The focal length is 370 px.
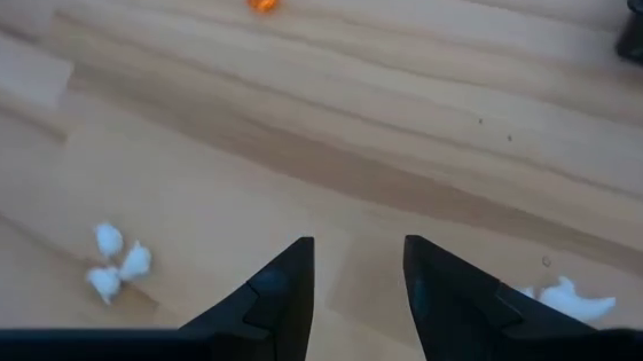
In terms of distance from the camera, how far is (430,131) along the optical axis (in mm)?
223

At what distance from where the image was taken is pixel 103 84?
0.975 ft

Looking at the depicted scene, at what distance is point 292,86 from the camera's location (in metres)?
0.25

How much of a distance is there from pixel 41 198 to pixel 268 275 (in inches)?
11.67

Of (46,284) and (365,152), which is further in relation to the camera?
(46,284)

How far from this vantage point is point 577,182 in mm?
196

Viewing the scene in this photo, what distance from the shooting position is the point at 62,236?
0.28 meters

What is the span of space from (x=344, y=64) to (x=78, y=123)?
0.22 m

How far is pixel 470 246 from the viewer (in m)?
0.20

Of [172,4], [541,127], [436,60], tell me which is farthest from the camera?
[172,4]

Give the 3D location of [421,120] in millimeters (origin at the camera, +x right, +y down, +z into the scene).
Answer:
(61, -36, 225)

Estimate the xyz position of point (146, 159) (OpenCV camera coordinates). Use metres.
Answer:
(-0.127, -0.015, 0.272)

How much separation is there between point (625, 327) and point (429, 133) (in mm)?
142

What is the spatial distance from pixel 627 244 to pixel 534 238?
4.3 cm

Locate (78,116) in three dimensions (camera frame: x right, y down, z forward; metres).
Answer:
(-0.193, -0.051, 0.298)

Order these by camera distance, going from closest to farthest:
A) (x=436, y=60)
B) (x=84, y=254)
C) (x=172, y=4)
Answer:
(x=436, y=60)
(x=84, y=254)
(x=172, y=4)

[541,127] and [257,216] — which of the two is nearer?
[541,127]

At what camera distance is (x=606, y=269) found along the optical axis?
184 mm

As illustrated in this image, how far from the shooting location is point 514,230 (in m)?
0.20

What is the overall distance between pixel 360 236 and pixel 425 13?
0.489 feet

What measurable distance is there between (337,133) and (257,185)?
62 mm

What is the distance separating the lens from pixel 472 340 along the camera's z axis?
0.07m

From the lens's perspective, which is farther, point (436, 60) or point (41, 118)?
point (41, 118)
